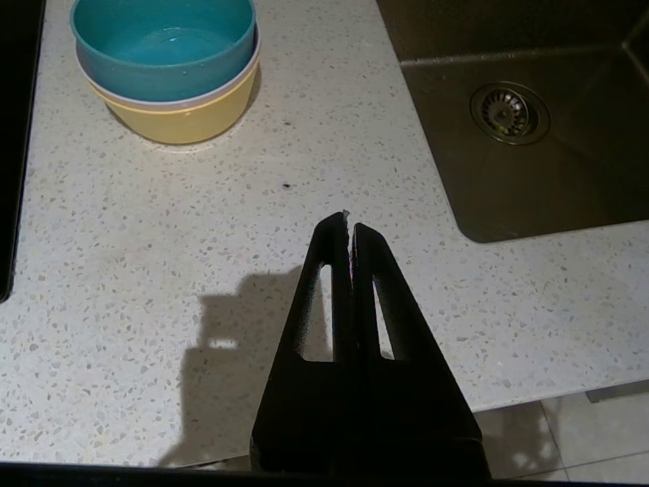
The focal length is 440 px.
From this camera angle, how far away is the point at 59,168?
0.300 m

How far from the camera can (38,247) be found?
272 mm

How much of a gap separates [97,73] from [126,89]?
0.82 inches

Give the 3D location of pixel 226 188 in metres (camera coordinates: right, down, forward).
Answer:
(-0.070, -0.039, 0.310)

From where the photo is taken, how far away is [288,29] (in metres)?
0.392

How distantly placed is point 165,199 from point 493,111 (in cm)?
55.2

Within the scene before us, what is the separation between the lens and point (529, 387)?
0.852 ft

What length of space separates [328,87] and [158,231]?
0.181 metres

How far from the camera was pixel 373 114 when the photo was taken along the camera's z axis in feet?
1.154

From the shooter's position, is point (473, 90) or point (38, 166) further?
point (473, 90)

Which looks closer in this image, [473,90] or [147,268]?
[147,268]

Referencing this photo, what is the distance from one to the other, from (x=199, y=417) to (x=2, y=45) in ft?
1.147

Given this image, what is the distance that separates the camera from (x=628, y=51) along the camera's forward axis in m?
0.744

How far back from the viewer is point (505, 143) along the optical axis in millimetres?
654

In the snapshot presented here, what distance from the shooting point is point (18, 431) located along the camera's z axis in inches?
8.87

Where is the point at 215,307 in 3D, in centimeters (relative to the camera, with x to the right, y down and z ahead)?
(-6.7, 3.9, 26.5)

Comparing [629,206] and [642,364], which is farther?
[629,206]

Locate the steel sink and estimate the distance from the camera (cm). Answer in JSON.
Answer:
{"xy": [579, 161], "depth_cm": 64.6}
